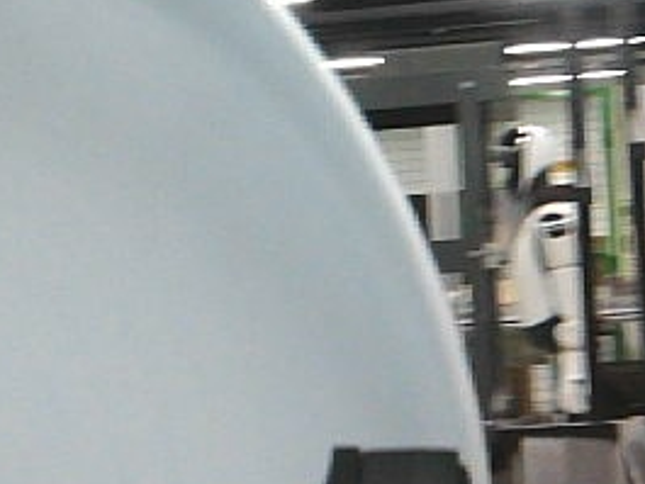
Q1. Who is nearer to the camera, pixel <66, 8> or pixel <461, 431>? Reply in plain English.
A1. That's pixel <461, 431>.

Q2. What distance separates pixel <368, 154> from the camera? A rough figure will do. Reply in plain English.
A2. The camera is 117 millimetres from pixel <368, 154>.

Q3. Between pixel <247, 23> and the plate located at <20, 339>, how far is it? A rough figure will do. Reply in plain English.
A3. About 55 millimetres apart.

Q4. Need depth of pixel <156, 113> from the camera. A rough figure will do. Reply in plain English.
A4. 147 millimetres.

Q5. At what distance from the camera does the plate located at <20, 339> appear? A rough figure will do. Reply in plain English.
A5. The plate located at <20, 339> sits about 158 millimetres away.

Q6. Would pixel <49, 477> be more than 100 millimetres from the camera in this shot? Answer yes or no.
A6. yes

